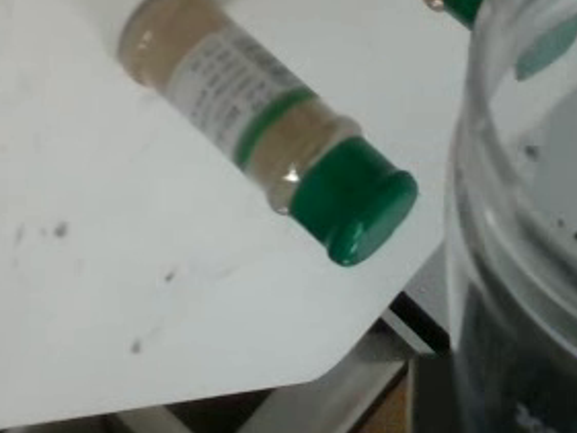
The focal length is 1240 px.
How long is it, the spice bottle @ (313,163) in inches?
4.2
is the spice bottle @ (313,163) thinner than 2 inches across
yes
